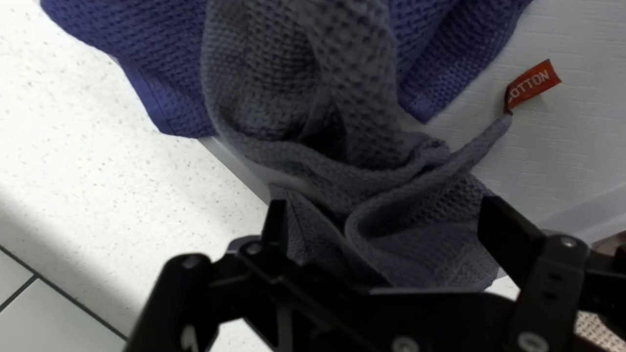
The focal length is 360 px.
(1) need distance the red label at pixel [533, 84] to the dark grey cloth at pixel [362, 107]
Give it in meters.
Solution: ~0.109 meters
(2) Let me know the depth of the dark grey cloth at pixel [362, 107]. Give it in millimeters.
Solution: ~132 millimeters
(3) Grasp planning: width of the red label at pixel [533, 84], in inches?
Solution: ~0.5 inches
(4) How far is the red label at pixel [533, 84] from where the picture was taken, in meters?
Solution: ~0.183 meters
